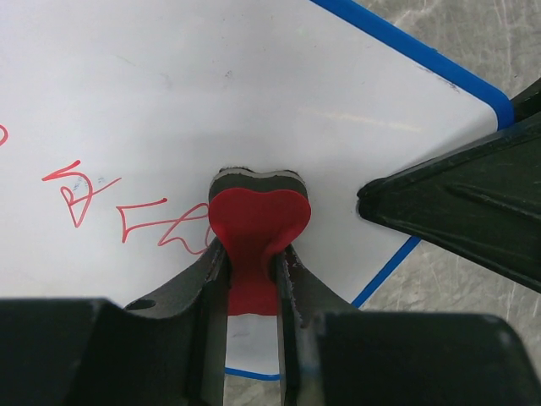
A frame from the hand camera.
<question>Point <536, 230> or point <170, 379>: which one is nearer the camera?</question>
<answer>point <170, 379></answer>
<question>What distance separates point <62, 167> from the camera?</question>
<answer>12.6 cm</answer>
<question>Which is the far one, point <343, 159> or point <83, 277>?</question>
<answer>point <83, 277></answer>
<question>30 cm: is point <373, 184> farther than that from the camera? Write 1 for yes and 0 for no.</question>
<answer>0</answer>
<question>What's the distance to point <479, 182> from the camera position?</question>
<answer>12.0 cm</answer>
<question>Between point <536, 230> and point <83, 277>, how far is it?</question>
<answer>18.9 cm</answer>
